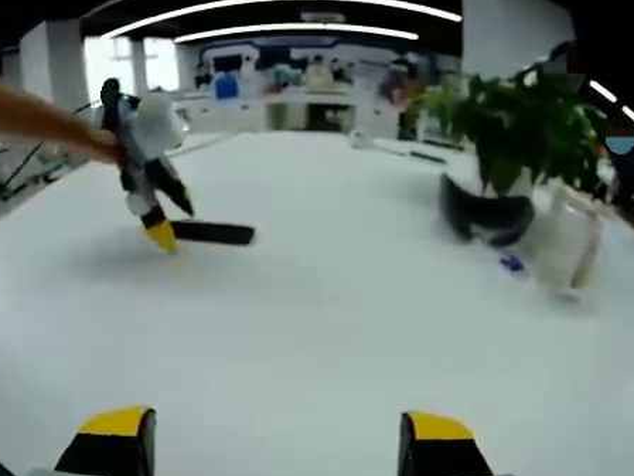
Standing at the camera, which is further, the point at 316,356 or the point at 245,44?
the point at 245,44

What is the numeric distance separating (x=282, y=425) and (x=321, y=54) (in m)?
4.92

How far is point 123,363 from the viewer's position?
218 mm

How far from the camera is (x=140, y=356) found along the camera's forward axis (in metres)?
0.23

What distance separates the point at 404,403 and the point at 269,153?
71.7 centimetres

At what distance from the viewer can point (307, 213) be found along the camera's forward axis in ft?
1.60

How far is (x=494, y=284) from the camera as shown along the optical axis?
0.35 metres

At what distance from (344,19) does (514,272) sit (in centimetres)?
507.2

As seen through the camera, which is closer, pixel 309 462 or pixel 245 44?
pixel 309 462

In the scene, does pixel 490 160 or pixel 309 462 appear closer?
pixel 309 462

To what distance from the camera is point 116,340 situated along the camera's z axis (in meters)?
0.24

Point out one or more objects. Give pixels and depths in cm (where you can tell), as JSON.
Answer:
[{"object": "clear cup", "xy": [563, 244]}, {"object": "potted plant", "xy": [515, 131], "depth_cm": 37.9}]

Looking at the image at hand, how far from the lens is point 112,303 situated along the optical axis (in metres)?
0.28

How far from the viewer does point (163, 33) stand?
12.486ft

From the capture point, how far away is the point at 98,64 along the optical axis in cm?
284.7

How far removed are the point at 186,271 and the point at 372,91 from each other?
2877 mm

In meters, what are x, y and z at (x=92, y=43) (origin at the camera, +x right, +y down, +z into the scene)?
(-2.925, -2.880, 2.626)

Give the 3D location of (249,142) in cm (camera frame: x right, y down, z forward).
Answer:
(-20.9, -31.4, 92.1)
